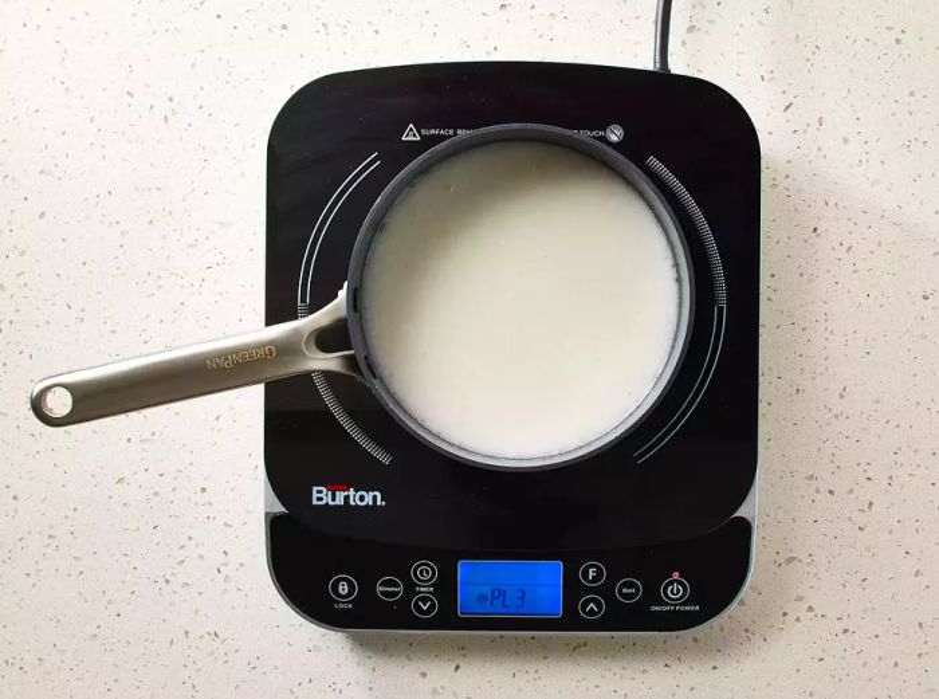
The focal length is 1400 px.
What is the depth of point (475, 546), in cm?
83.2
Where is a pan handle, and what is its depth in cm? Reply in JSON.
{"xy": [192, 369], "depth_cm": 76.0}
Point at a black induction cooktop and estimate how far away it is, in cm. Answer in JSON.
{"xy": [526, 522], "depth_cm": 83.1}
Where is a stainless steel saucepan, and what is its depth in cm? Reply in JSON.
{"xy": [306, 333], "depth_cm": 77.7}
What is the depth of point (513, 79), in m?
0.83
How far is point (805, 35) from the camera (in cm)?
86.6
